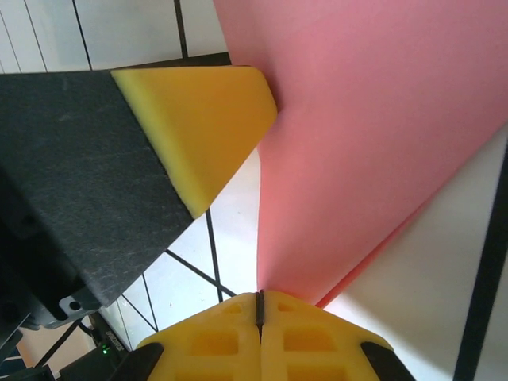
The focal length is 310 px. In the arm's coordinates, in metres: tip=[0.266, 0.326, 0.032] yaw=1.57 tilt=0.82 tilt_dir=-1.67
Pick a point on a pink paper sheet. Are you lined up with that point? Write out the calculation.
Pink paper sheet: at (390, 89)
Where the gripper would land, going straight down: (299, 282)
Offset right in the image ~ 0.021 m
Offset up in the image ~ 0.062 m
Image right, in the arm's axes = (cos(yaw), sin(yaw)) = (cos(1.57), sin(1.57)) = (0.001, 1.000)
Image up, in the arm's axes = (-sin(yaw), cos(yaw)) = (-1.000, 0.001)
Move = offset right * image right + offset up * image up = 0.021 * (0.001, 1.000) + 0.062 * (-1.000, 0.001) = (-0.062, 0.021) m
New position = tip + move = (0.266, 0.326) + (-0.062, 0.021) = (0.204, 0.347) m
Length of the move = sqrt((-0.062)**2 + 0.021**2) = 0.065 m
Lined up (within 0.02 m)? 0.065 >= 0.02, so no
